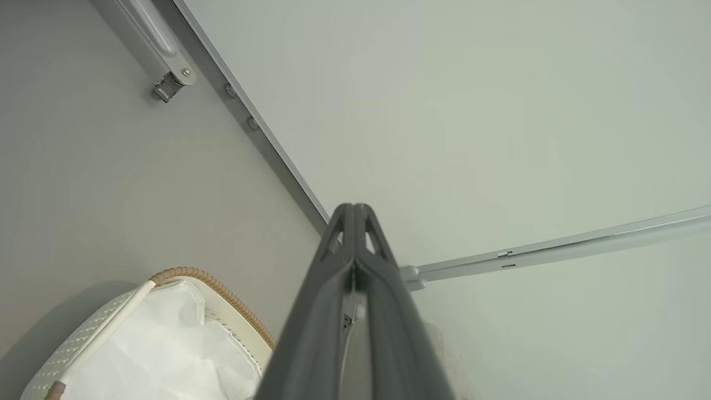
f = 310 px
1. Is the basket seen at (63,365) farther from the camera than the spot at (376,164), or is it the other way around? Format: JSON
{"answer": "spot at (376,164)"}
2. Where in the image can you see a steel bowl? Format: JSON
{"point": null}
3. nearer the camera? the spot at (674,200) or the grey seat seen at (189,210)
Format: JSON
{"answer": null}
